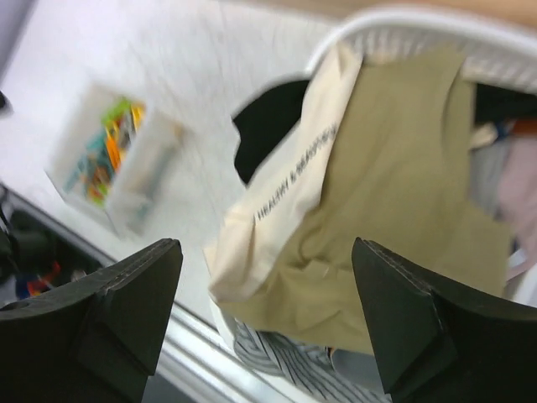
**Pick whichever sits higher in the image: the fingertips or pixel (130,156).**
Pixel (130,156).

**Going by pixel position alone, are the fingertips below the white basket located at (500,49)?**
Yes.

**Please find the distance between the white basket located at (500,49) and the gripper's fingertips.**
10.8 inches.

